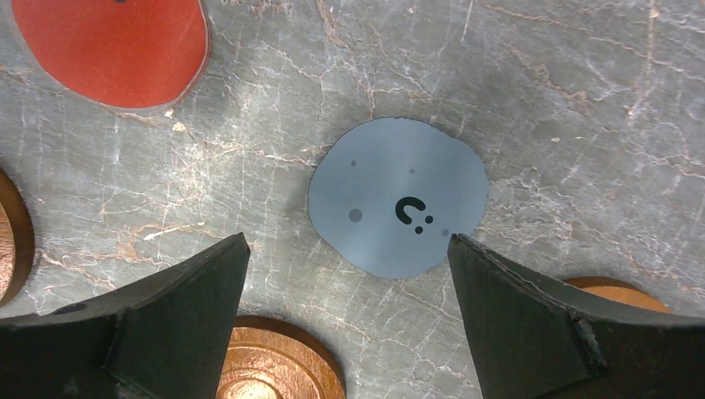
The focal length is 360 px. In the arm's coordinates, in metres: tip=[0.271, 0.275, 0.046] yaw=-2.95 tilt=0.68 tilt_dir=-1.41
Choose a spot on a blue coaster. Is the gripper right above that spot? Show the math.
Blue coaster: at (400, 186)
Spot straight below the gripper: (345, 219)
Offset right in the picture ≈ 0.027 m
Offset up in the picture ≈ 0.017 m
Picture right, in the arm's axes = (cos(yaw), sin(yaw)) = (cos(-2.95), sin(-2.95)) = (-0.982, -0.190)
Picture up, in the arm's axes = (-sin(yaw), cos(yaw)) = (0.190, -0.982)
Move = offset right × picture right + offset up × picture up = 0.027 × (-0.982, -0.190) + 0.017 × (0.190, -0.982) = (-0.023, -0.022) m
Goal = tip + move = (0.271, 0.275) + (-0.023, -0.022) = (0.248, 0.253) m
Length of the move = √((-0.023)² + (-0.022)²) = 0.032 m
Lined up (within 0.02 m)? 0.032 ≥ 0.02, so no
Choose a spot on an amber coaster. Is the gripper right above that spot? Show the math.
Amber coaster: at (280, 366)
Spot straight below the gripper: (345, 219)
Offset right in the picture ≈ -0.036 m
Offset up in the picture ≈ -0.082 m
Picture right, in the arm's axes = (cos(yaw), sin(yaw)) = (cos(-2.95), sin(-2.95)) = (-0.982, -0.190)
Picture up, in the arm's axes = (-sin(yaw), cos(yaw)) = (0.190, -0.982)
Move = offset right × picture right + offset up × picture up = -0.036 × (-0.982, -0.190) + (-0.082) × (0.190, -0.982) = (0.020, 0.087) m
Goal = tip + move = (0.271, 0.275) + (0.020, 0.087) = (0.291, 0.362) m
Length of the move = √(0.020² + 0.087²) = 0.089 m
Lined up (within 0.02 m)? 0.089 ≥ 0.02, so no
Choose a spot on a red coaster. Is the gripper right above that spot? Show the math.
Red coaster: at (120, 49)
Spot straight below the gripper: (345, 219)
Offset right in the picture ≈ -0.103 m
Offset up in the picture ≈ 0.081 m
Picture right, in the arm's axes = (cos(yaw), sin(yaw)) = (cos(-2.95), sin(-2.95)) = (-0.982, -0.190)
Picture up, in the arm's axes = (-sin(yaw), cos(yaw)) = (0.190, -0.982)
Move = offset right × picture right + offset up × picture up = -0.103 × (-0.982, -0.190) + 0.081 × (0.190, -0.982) = (0.117, -0.060) m
Goal = tip + move = (0.271, 0.275) + (0.117, -0.060) = (0.388, 0.215) m
Length of the move = √(0.117² + (-0.060)²) = 0.131 m
Lined up (within 0.02 m)? 0.131 ≥ 0.02, so no
